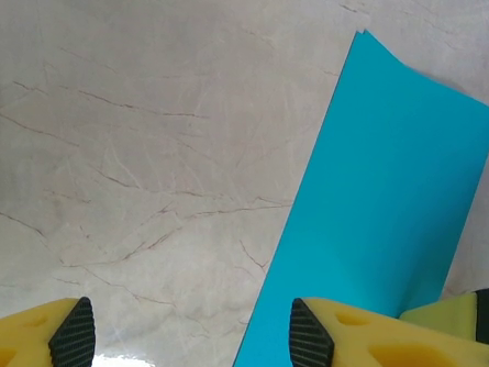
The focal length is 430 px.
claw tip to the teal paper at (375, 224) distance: 5.2 inches
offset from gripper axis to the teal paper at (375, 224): 3.3 inches right, then 1.6 inches down
